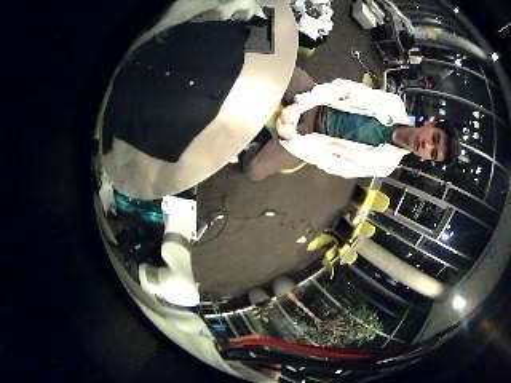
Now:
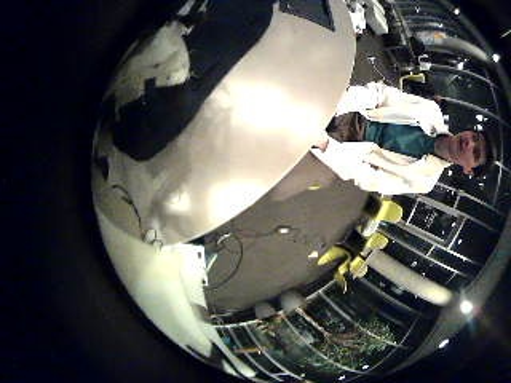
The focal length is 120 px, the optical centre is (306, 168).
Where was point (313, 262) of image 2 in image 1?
[302, 248]
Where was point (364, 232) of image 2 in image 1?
[353, 221]
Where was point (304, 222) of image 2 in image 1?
[290, 207]
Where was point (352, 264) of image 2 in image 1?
[340, 251]
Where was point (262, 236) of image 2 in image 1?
[251, 219]
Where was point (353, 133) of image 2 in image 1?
[318, 125]
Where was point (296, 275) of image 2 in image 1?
[286, 260]
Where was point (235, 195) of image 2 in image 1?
[214, 162]
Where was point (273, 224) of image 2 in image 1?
[261, 207]
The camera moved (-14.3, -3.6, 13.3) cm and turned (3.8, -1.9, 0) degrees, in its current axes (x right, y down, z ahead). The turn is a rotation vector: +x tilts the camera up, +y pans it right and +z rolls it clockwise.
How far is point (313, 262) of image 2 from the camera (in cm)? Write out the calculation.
In image 1: (302, 248)
Lens distortion: too large to triangulate
Depth by eye ~ 188.5 cm
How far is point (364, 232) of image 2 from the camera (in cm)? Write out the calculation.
In image 1: (353, 221)
Lens distortion: too large to triangulate
Depth by eye ~ 280.4 cm
